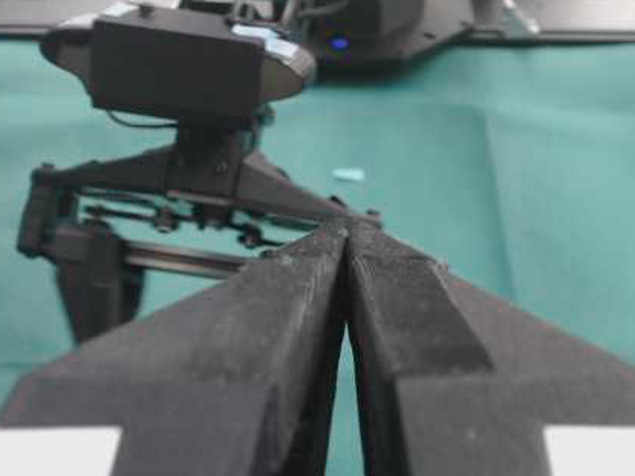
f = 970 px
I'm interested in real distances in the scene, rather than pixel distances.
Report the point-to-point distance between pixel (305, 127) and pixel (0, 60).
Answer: 22.9 centimeters
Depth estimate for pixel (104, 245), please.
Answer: 36.2 centimeters
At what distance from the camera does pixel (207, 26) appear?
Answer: 33.9 centimeters
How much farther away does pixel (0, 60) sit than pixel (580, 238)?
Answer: 13.5 centimeters
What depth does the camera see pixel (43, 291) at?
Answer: 52.0 centimeters
